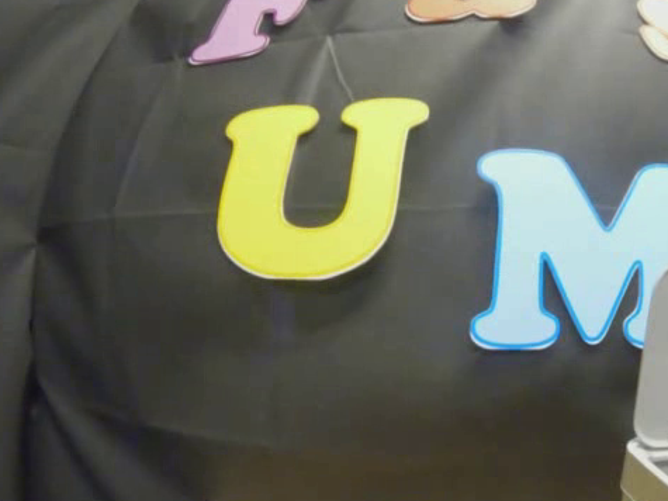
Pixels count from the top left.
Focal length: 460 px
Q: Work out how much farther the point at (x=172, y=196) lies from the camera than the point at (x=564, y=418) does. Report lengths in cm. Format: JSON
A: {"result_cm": 24.2}
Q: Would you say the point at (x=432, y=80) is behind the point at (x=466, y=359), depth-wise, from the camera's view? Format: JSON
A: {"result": true}
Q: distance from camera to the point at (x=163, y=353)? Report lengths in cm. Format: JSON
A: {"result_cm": 77.1}
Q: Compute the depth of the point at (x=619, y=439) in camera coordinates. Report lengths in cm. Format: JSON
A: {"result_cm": 53.6}
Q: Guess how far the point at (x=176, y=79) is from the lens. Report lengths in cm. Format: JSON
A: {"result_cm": 87.6}
